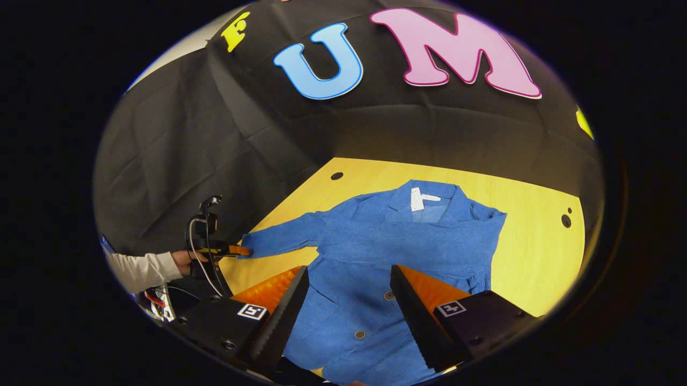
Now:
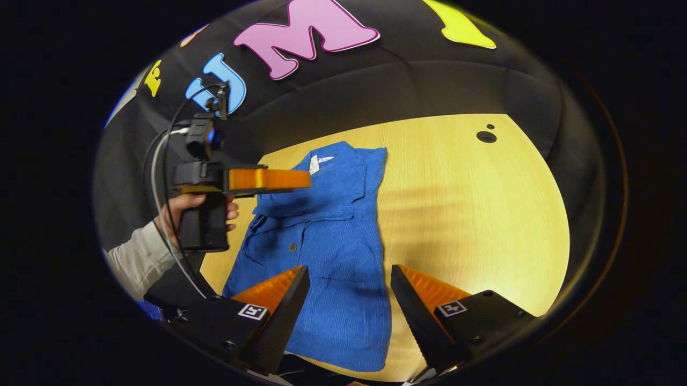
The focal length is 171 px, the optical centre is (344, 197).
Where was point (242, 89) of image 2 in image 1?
[357, 76]
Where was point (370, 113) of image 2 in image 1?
[486, 161]
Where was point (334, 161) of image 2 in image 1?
[442, 204]
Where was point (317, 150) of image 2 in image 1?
[420, 183]
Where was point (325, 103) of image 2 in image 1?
[450, 133]
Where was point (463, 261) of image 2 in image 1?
out of view
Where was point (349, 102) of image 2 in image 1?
[475, 143]
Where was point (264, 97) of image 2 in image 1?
[380, 97]
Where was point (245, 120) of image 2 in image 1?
[338, 113]
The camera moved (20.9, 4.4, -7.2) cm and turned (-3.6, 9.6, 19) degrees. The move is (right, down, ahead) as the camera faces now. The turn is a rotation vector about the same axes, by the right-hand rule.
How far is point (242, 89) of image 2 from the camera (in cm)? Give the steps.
Same point in image 1: (357, 76)
Lens distortion: too large to triangulate
Estimated depth ≈ 42.1 cm
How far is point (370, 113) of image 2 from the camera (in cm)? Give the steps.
Same point in image 1: (486, 161)
Lens distortion: too large to triangulate
Estimated depth ≈ 49.6 cm
